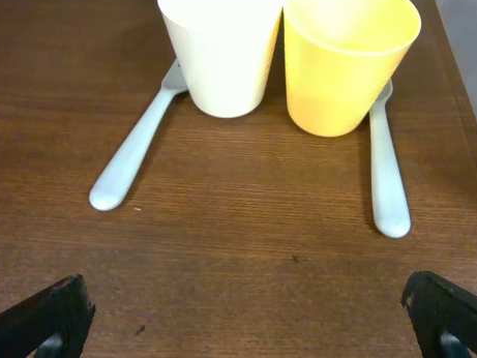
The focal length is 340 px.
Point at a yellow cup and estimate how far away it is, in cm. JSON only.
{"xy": [352, 23], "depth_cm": 22.3}
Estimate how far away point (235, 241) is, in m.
0.204
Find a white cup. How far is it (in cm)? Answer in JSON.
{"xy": [239, 5], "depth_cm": 22.0}
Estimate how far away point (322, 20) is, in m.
0.224
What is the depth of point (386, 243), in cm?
20.3
